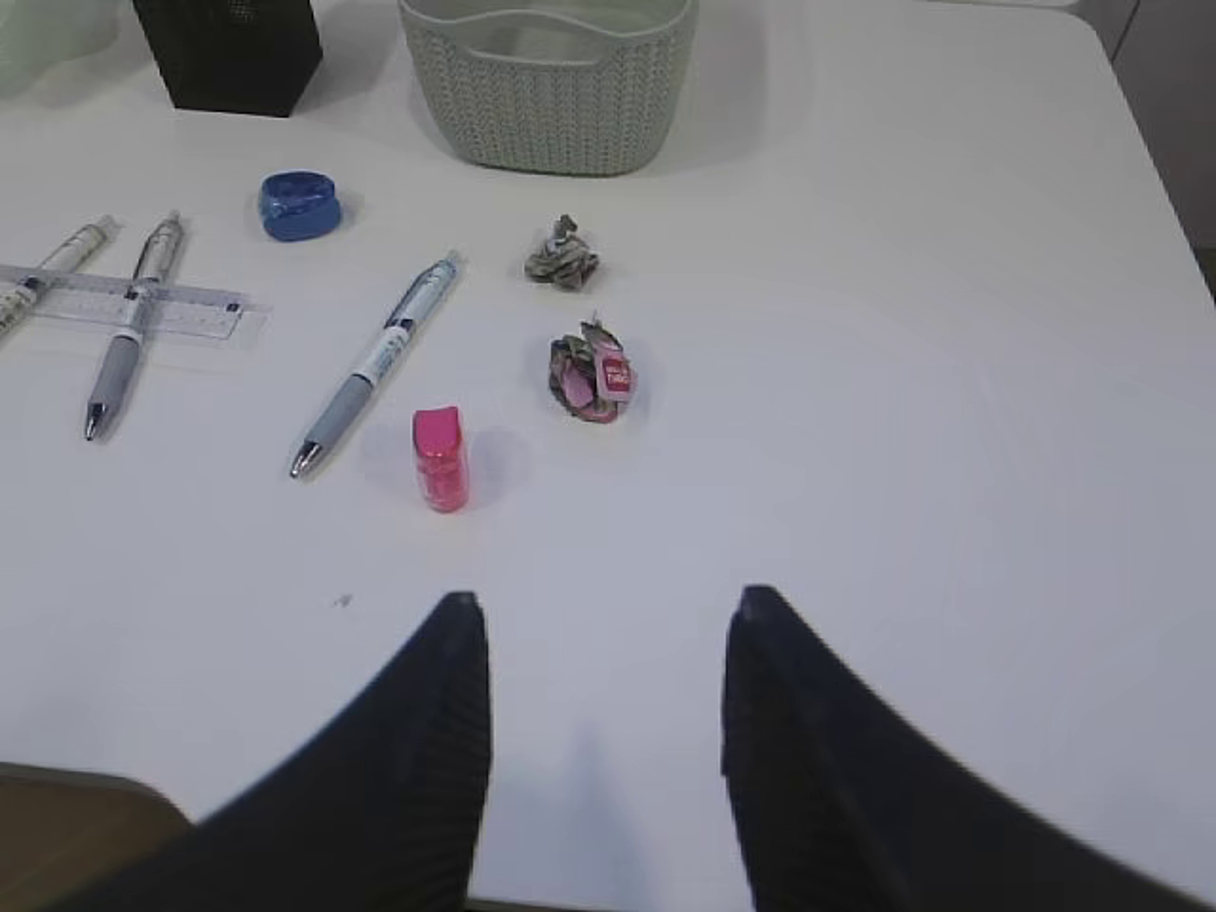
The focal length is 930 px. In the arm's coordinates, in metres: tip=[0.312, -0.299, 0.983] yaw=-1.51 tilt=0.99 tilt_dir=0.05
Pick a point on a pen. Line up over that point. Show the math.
Pen: pixel (428, 289)
Spot straight below the gripper: (588, 856)
Offset right in the picture: about -0.076 m
Offset up in the picture: about 0.259 m
Picture right, in the arm's axes = (cos(yaw), sin(yaw)) = (cos(-1.51), sin(-1.51)) = (0.061, -0.998)
Picture up, in the arm's axes = (-sin(yaw), cos(yaw)) = (0.998, 0.061)
Move = offset right * picture right + offset up * picture up = -0.076 * (0.061, -0.998) + 0.259 * (0.998, 0.061) = (0.254, 0.092) m
New position = tip + move = (0.312, -0.299) + (0.254, 0.092) = (0.566, -0.207) m
Length of the move = sqrt(0.254^2 + 0.092^2) = 0.270 m
Lined up before moving (within 0.02 m)? 0.270 >= 0.02, so no
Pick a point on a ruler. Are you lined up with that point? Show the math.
Ruler: pixel (82, 299)
Spot straight below the gripper: (588, 856)
Offset right in the picture: about -0.241 m
Offset up in the picture: about 0.253 m
Picture right, in the arm's axes = (cos(yaw), sin(yaw)) = (cos(-1.51), sin(-1.51)) = (0.061, -0.998)
Picture up, in the arm's axes = (-sin(yaw), cos(yaw)) = (0.998, 0.061)
Move = offset right * picture right + offset up * picture up = -0.241 * (0.061, -0.998) + 0.253 * (0.998, 0.061) = (0.238, 0.256) m
New position = tip + move = (0.312, -0.299) + (0.238, 0.256) = (0.550, -0.043) m
Length of the move = sqrt(0.238^2 + 0.256^2) = 0.350 m
Lined up (within 0.02 m)? 0.350 >= 0.02, so no
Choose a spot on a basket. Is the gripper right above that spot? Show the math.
Basket: pixel (551, 86)
Spot straight below the gripper: (588, 856)
Offset right in the picture: about -0.016 m
Offset up in the picture: about 0.352 m
Picture right, in the arm's axes = (cos(yaw), sin(yaw)) = (cos(-1.51), sin(-1.51)) = (0.061, -0.998)
Picture up, in the arm's axes = (-sin(yaw), cos(yaw)) = (0.998, 0.061)
Move = offset right * picture right + offset up * picture up = -0.016 * (0.061, -0.998) + 0.352 * (0.998, 0.061) = (0.350, 0.037) m
New position = tip + move = (0.312, -0.299) + (0.350, 0.037) = (0.662, -0.262) m
Length of the move = sqrt(0.350^2 + 0.037^2) = 0.352 m
Lined up (within 0.02 m)? 0.352 >= 0.02, so no
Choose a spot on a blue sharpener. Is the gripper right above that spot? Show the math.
Blue sharpener: pixel (301, 209)
Spot straight below the gripper: (588, 856)
Offset right in the picture: about -0.145 m
Offset up in the picture: about 0.308 m
Picture right, in the arm's axes = (cos(yaw), sin(yaw)) = (cos(-1.51), sin(-1.51)) = (0.061, -0.998)
Picture up, in the arm's axes = (-sin(yaw), cos(yaw)) = (0.998, 0.061)
Move = offset right * picture right + offset up * picture up = -0.145 * (0.061, -0.998) + 0.308 * (0.998, 0.061) = (0.299, 0.163) m
New position = tip + move = (0.312, -0.299) + (0.299, 0.163) = (0.611, -0.136) m
Length of the move = sqrt(0.299^2 + 0.163^2) = 0.341 m
Lined up (within 0.02 m)? 0.341 >= 0.02, so no
